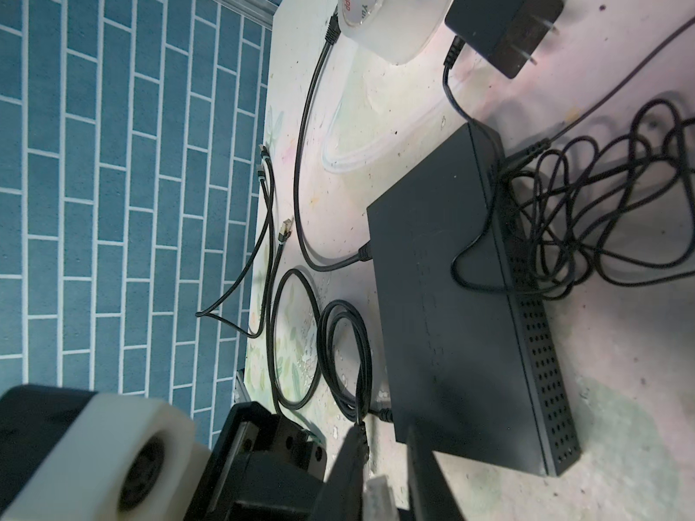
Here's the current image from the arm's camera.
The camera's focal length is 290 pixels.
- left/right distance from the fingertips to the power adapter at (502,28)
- Roughly 0.061m right.
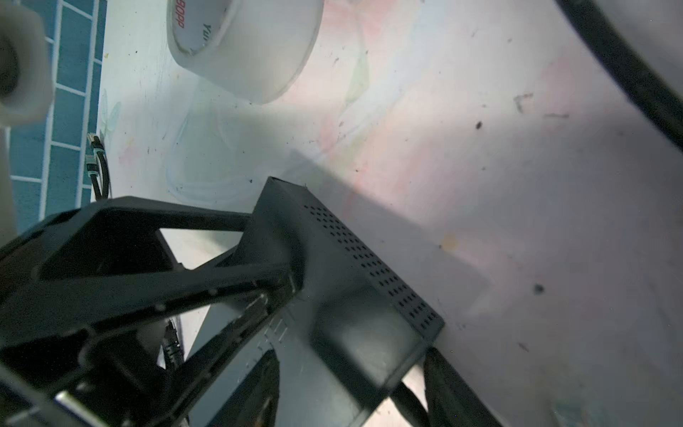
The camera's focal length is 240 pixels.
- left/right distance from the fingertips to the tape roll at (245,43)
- Roughly 0.051m left.
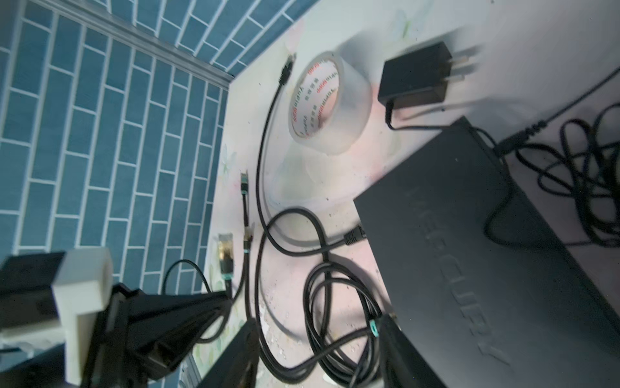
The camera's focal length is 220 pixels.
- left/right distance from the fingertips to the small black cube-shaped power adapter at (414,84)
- Roughly 0.081m right.
